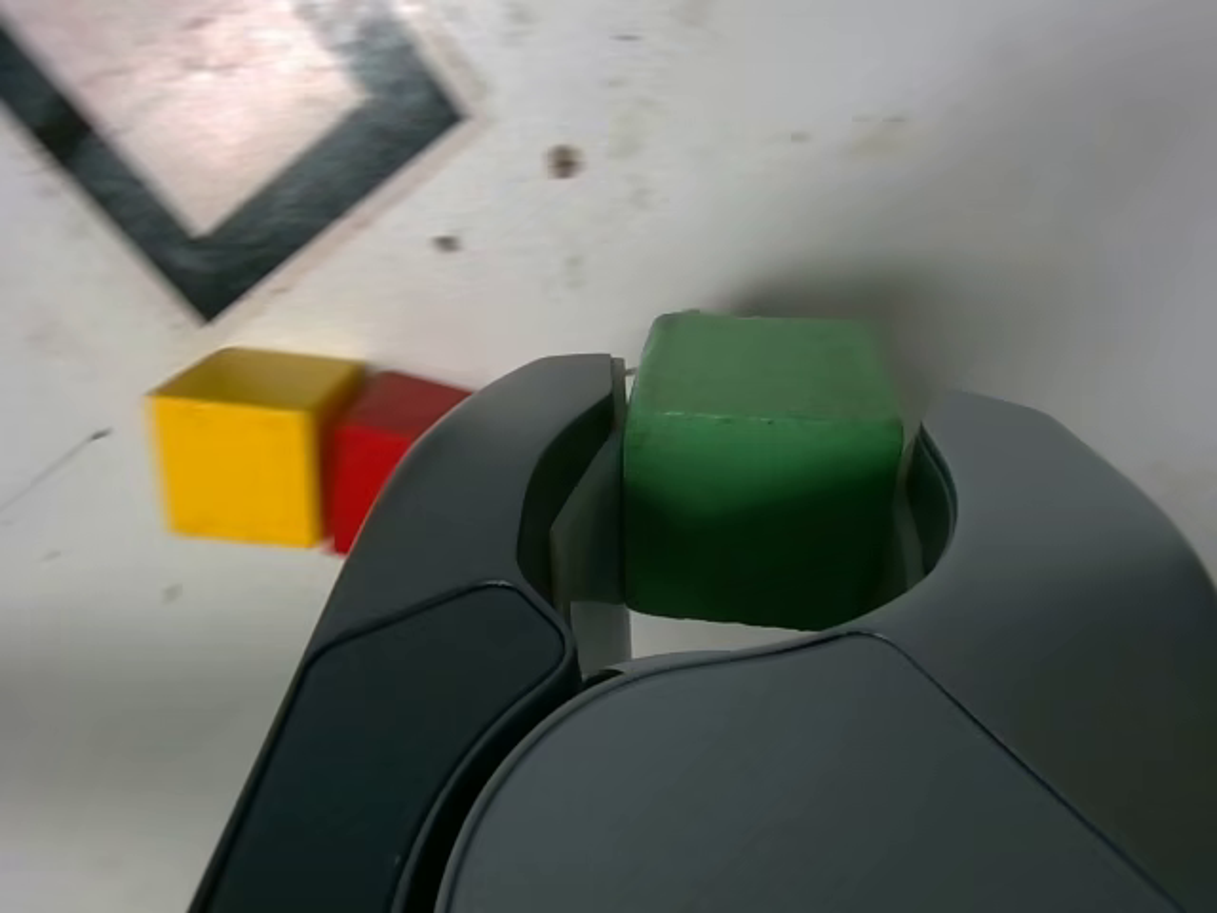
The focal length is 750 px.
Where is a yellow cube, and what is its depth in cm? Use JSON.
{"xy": [242, 419], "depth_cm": 18.6}
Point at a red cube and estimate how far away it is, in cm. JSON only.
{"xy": [394, 407], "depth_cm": 20.2}
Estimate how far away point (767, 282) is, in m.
0.20
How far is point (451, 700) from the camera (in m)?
0.07
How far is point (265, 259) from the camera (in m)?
0.21
